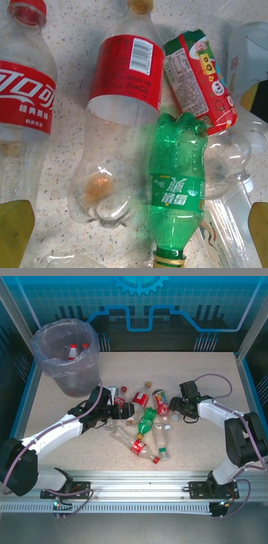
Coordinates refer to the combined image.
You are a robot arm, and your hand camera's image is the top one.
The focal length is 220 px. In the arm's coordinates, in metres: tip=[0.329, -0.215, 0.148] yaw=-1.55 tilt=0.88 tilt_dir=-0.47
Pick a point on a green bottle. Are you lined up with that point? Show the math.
Green bottle: pixel (176, 184)
Where the gripper would land, going straight down: (75, 203)
Offset right in the picture ≈ 0.082 m
Offset up in the picture ≈ 0.017 m
Picture right, in the arm's axes = (cos(yaw), sin(yaw)) = (cos(-1.55), sin(-1.55)) = (0.021, -1.000)
Picture up, in the arm's axes = (-sin(yaw), cos(yaw)) = (1.000, 0.021)
Move = offset right × picture right + offset up × picture up = 0.082 × (0.021, -1.000) + 0.017 × (1.000, 0.021) = (0.019, -0.082) m
New position = tip + move = (0.329, -0.215) + (0.019, -0.082) = (0.348, -0.297) m
Distance to move = √(0.019² + (-0.082)²) = 0.084 m
Lined up (within 0.02 m)? 0.084 ≥ 0.02, so no
